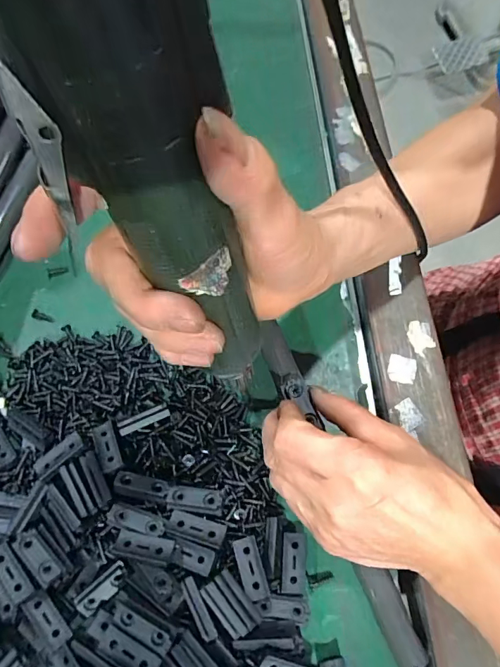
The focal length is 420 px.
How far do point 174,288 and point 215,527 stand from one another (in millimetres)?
153

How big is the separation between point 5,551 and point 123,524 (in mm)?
71

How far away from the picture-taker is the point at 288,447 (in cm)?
20.8

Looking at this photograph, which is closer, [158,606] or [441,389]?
[158,606]

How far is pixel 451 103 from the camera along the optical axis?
172.0 cm

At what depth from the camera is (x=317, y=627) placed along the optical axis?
0.23m

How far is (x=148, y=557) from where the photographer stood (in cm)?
23.0

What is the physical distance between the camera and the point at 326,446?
0.20 meters

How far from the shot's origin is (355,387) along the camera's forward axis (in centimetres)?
29.3

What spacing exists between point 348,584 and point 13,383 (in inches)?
10.72

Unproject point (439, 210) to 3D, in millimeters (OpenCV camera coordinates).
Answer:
(123, -77, 283)

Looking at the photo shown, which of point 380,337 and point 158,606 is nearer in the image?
point 158,606

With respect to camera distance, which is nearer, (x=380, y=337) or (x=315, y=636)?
(x=315, y=636)

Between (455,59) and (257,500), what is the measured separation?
1.87m

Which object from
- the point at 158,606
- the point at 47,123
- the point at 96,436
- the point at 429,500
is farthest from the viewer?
the point at 96,436

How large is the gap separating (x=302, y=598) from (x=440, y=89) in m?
1.92

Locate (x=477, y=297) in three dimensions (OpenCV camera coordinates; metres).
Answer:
(0.230, -0.033, 0.428)

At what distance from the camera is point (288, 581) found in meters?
0.24

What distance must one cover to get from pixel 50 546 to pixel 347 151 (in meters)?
0.37

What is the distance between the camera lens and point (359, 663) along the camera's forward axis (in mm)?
221

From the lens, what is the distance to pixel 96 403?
29.7 centimetres

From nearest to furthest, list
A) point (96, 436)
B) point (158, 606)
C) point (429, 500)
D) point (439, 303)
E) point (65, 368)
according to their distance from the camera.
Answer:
point (429, 500) < point (158, 606) < point (96, 436) < point (65, 368) < point (439, 303)

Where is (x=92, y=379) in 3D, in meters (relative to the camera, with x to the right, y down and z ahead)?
(-0.114, 0.036, 0.308)
